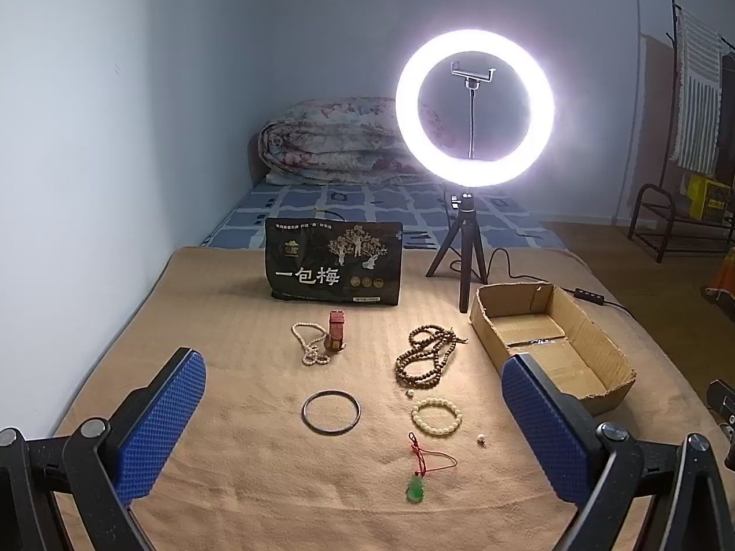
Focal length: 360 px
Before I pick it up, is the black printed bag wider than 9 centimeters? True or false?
True.
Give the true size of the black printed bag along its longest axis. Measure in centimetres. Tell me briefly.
It comes to about 23.6 centimeters.
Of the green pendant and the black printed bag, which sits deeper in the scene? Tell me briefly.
The black printed bag, it's more distant.
